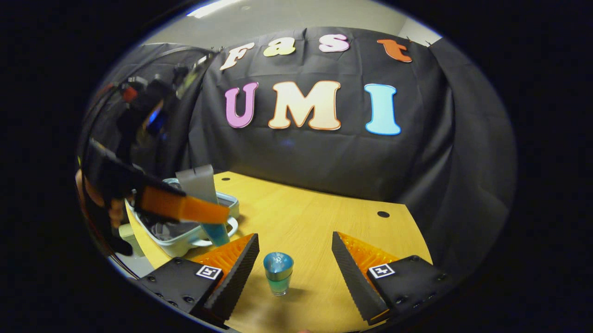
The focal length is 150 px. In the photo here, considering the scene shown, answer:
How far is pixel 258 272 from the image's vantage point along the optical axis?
0.268 metres

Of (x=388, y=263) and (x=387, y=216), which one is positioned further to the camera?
(x=387, y=216)

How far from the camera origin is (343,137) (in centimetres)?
69.5

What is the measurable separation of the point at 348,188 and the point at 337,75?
0.713 meters

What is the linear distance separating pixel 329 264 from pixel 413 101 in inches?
36.08

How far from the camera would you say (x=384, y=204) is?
649 millimetres

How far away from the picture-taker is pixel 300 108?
72.8cm

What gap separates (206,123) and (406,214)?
143.8 centimetres

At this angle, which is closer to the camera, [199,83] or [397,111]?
[397,111]

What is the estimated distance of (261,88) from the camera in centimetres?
76.8

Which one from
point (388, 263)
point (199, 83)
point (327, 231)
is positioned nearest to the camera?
point (388, 263)

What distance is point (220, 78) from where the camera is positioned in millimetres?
850

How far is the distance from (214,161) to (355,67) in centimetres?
120.0

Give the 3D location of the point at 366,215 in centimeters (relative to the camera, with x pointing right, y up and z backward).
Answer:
(29.4, -21.8, -55.2)

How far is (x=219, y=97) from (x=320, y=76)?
0.748 metres

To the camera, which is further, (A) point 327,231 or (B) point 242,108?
(B) point 242,108

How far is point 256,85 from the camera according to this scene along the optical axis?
753 mm

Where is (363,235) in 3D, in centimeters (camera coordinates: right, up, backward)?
(22.7, -25.4, -42.6)

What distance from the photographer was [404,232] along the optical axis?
1.353 feet

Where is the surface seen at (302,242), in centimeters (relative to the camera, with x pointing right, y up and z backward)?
(1.7, -24.6, -39.8)

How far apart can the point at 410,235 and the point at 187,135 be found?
1531 millimetres

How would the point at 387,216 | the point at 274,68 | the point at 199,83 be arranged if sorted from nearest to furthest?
the point at 387,216
the point at 274,68
the point at 199,83

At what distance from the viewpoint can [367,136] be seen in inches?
25.83
